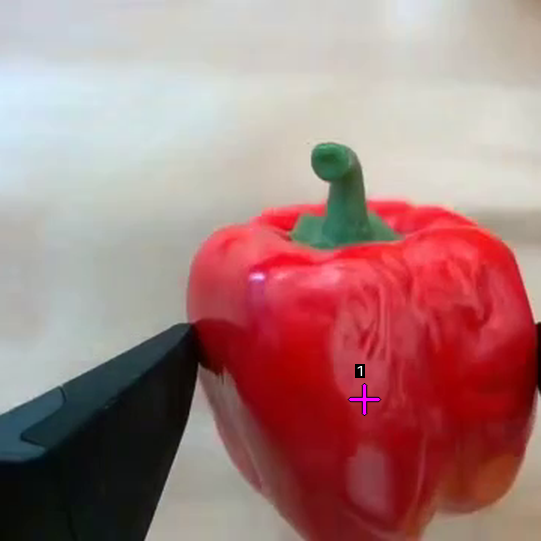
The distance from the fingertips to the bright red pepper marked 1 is three centimetres.
